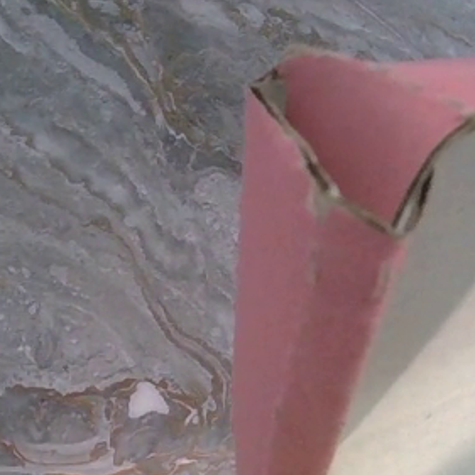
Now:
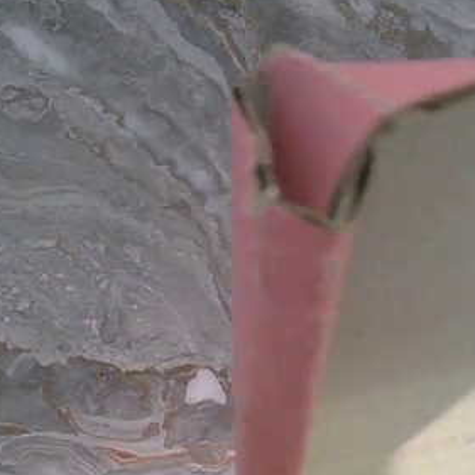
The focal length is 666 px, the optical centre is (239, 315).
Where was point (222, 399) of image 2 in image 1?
[165, 409]
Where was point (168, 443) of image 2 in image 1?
[117, 461]
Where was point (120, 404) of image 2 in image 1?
[65, 428]
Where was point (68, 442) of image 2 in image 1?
[16, 474]
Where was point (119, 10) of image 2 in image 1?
[15, 30]
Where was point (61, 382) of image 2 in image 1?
[1, 414]
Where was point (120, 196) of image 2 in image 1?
[39, 218]
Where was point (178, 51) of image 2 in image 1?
[80, 68]
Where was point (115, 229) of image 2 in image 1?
[38, 251]
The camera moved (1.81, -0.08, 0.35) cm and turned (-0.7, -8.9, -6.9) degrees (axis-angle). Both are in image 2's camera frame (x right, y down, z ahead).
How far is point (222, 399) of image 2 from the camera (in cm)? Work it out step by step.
Match in image 1: (165, 409)
Lens distortion: small
Corrected for the turn = (165, 409) rotated by (0.7, 8.9, 6.9) degrees = (258, 397)
Parallax in x = 258 - 222 = 36 px
Pixels from centre = 258 - 239 = 19 px
Depth = (focal length × move right - pixels from centre × move ahead) / parallax = (666 × 1.81 - 19 × 0.35) / 36 = (1205.46 - 6.65) / 36 = 1198.81 / 36 = 33.3 cm
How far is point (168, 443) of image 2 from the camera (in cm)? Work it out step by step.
Match in image 1: (117, 461)
Lens distortion: small
Corrected for the turn = (117, 461) rotated by (0.7, 8.9, 6.9) degrees = (206, 441)
Parallax in x = 206 - 168 = 38 px
Pixels from centre = 206 - 239 = -33 px
Depth = (focal length × move right - pixels from centre × move ahead) / parallax = (666 × 1.81 - (-33) × 0.35) / 38 = (1205.46 - (-11.55)) / 38 = 1217.01 / 38 = 32.0 cm
